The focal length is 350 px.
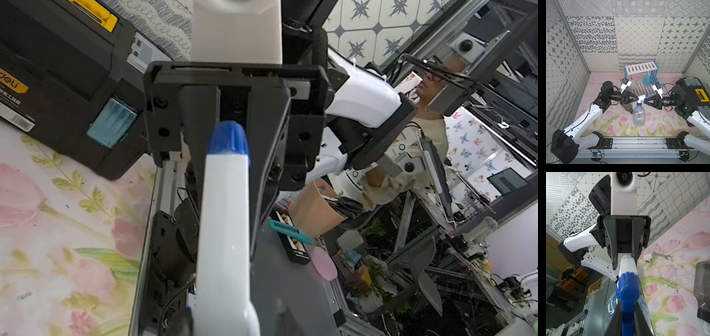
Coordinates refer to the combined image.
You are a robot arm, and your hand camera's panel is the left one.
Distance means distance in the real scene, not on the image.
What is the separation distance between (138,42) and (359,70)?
0.373 m

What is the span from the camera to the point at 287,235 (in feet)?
2.992

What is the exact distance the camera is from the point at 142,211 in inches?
23.89

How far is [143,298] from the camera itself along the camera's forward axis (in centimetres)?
50.4

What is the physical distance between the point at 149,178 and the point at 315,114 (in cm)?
53.8

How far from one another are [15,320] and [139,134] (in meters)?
0.267

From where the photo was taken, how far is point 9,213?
1.381 ft

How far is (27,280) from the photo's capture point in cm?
39.6

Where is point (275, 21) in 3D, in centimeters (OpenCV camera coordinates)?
(0.2, -6.6, 16.0)

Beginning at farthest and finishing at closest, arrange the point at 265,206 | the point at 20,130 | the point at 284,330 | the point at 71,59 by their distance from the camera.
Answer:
the point at 20,130 > the point at 71,59 > the point at 265,206 > the point at 284,330

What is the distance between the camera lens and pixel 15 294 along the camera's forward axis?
1.241 ft

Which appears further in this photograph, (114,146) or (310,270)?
(310,270)

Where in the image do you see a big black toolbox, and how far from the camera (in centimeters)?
(2, 39), 41.4 centimeters

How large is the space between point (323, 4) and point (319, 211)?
2.481 ft

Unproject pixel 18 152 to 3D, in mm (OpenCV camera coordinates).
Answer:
(-367, -21, 479)

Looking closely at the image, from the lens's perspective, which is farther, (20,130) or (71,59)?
(20,130)

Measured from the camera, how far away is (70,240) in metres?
0.467

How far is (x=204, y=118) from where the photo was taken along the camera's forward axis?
6.38 inches
